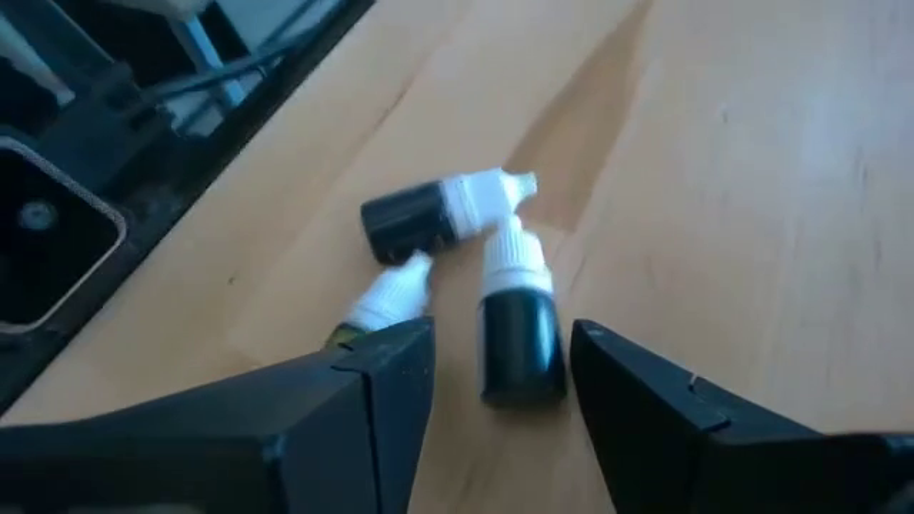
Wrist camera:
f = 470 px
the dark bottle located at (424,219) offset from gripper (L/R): left 2.1 centimetres
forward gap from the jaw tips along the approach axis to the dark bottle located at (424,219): 2.4 centimetres
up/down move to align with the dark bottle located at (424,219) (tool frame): up 2.2 centimetres
